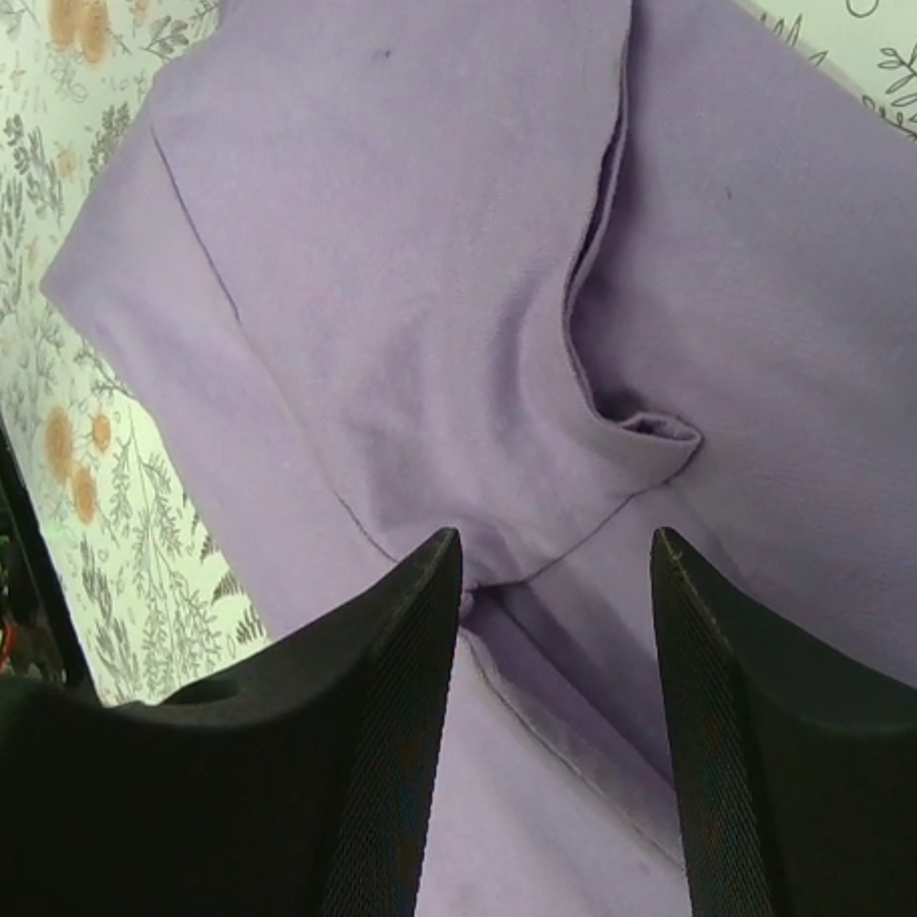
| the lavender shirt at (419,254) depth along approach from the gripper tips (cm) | 9.5 |
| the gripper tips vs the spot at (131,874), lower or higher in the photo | higher |
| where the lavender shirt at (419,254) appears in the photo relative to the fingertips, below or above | above |
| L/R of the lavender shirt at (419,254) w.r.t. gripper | left |
